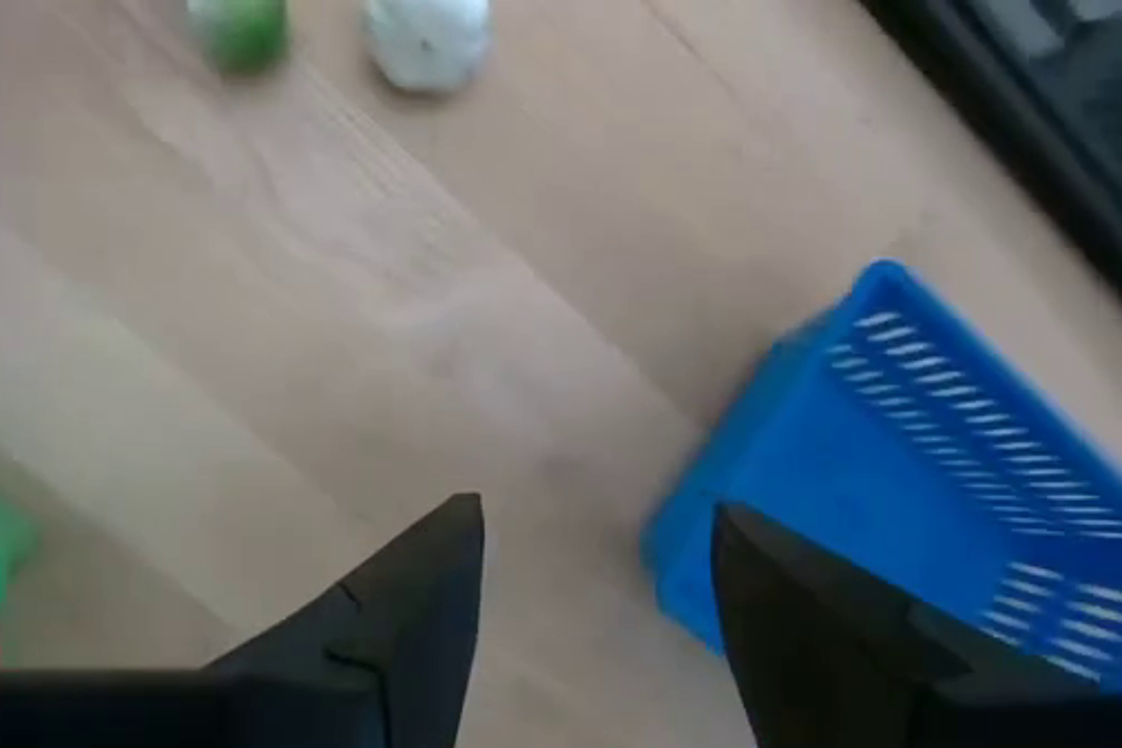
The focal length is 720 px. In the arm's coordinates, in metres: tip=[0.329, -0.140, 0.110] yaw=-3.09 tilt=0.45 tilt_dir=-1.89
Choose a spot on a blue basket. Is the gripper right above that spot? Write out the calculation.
Blue basket: at (954, 510)
Going straight down, the gripper lands at: (508, 483)
Gap right in the image ≈ 0.166 m
Gap up in the image ≈ -0.013 m
Image right, in the arm's axes = (cos(yaw), sin(yaw)) = (cos(-3.09), sin(-3.09)) = (-0.999, -0.052)
Image up, in the arm's axes = (-sin(yaw), cos(yaw)) = (0.052, -0.999)
Move = gap right × image right + gap up × image up = 0.166 × (-0.999, -0.052) + (-0.013) × (0.052, -0.999) = (-0.167, 0.004) m
Goal = tip + move = (0.329, -0.140) + (-0.167, 0.004) = (0.162, -0.136) m
Distance to move = √((-0.167)² + 0.004²) = 0.167 m
Lined up (within 0.02 m)? 0.167 ≥ 0.02, so no
